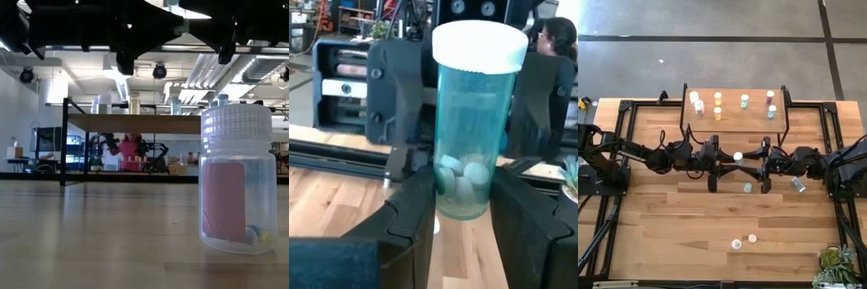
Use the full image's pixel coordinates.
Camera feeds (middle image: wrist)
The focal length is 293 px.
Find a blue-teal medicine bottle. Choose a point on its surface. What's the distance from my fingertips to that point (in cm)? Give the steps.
Where the fingertips would meet: at (467, 181), depth ≈ 11.0 cm
Blue-teal medicine bottle: at (476, 120), depth ≈ 8.7 cm
Ahead = object depth - fingertip depth = 8.7 - 11.0 = -2.3 cm
Right of the fingertips ≈ 0.1 cm
Down from the fingertips ≈ -2.2 cm
Total distance = sqrt(ahead^2 + right^2 + down^2) = sqrt((-2.3)^2 + 0.1^2 + (-2.2)^2) = 3.2 cm
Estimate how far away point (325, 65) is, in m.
0.169
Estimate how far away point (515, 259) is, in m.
0.079
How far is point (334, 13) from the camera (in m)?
4.537
